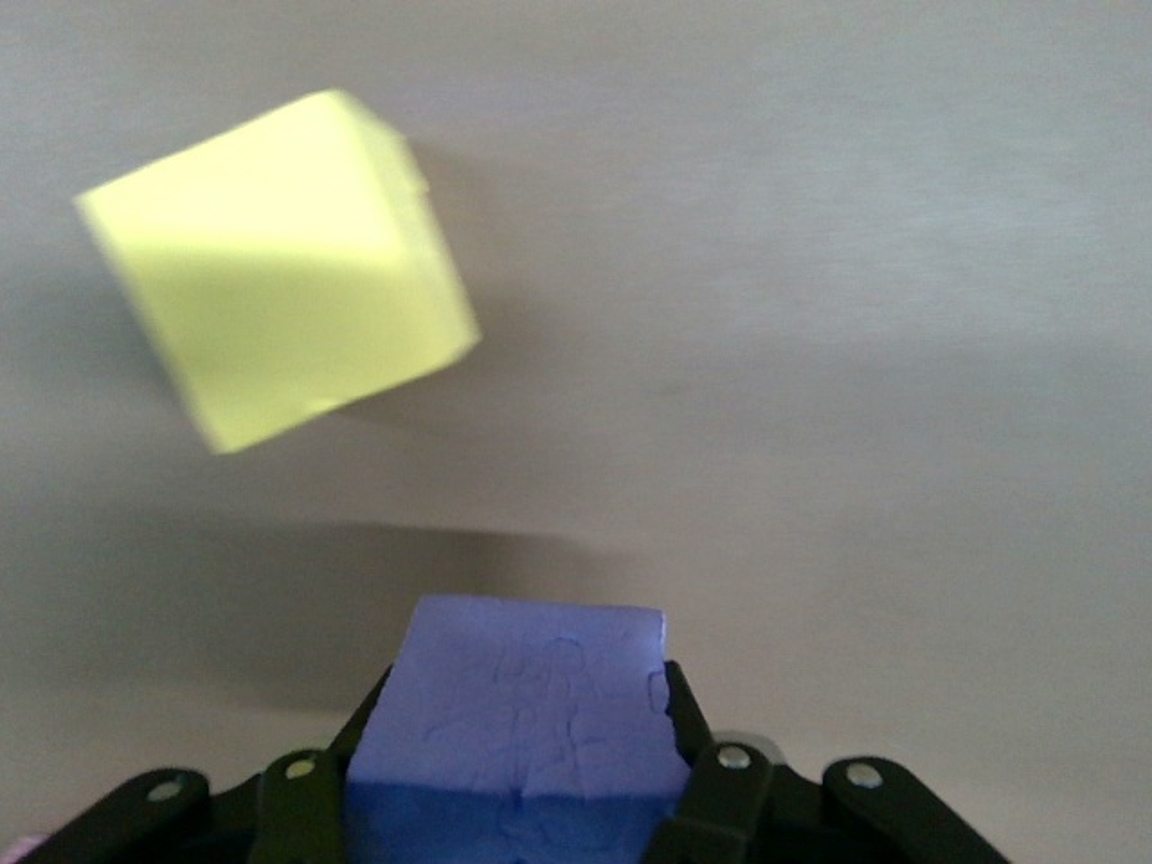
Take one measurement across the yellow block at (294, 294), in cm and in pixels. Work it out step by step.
Actual size ≈ 6.1 cm
Edge pixels: (225, 134), (341, 403)
Size in pixels = sqrt((341 - 225)^2 + (403 - 134)^2) = 293 px
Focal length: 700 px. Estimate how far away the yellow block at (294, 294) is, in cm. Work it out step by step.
Depth = focal length * actual size / size in pixels = 700 * 6.1 / 293 = 14.6 cm
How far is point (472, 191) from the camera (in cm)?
20.3
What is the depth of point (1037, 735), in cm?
24.8
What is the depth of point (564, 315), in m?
0.21
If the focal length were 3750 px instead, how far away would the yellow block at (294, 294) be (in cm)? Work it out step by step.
Depth = focal length * actual size / size in pixels = 3750 * 6.1 / 293 = 78.1 cm
